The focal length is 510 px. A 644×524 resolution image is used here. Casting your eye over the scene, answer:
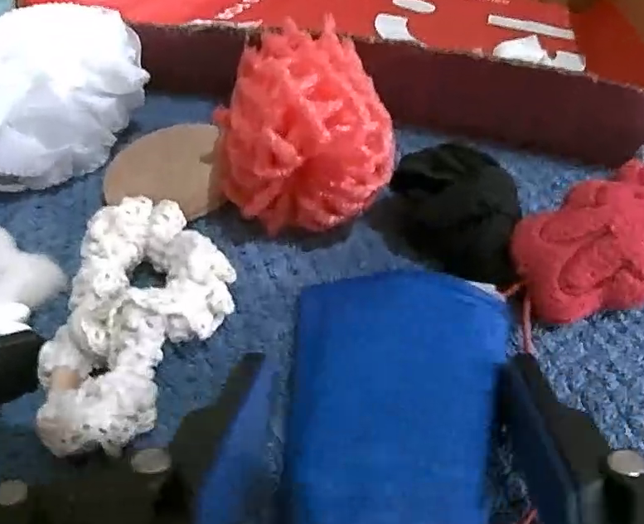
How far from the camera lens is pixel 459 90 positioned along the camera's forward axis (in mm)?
181

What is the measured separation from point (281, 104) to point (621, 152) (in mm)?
141

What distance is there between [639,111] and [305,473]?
16.8 centimetres

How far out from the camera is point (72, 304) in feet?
0.405

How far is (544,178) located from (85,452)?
18.1cm

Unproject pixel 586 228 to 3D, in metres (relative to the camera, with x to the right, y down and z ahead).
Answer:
(0.074, -0.009, 0.129)

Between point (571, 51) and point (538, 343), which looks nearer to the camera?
point (538, 343)

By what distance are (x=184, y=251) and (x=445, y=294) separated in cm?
6.9

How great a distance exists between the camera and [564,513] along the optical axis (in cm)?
6.6

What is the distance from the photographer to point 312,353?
0.118m

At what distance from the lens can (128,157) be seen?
0.185 meters

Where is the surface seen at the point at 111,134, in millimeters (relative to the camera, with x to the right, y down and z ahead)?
(-85, -49, 187)

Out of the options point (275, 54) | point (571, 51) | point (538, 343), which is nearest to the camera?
point (538, 343)

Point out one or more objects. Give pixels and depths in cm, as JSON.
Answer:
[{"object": "blue cloth", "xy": [399, 407], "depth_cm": 10.4}]

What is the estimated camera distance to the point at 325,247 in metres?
0.161

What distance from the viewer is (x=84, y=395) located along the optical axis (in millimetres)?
105

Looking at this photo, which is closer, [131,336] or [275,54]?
[131,336]

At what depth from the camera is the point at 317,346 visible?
0.391 ft
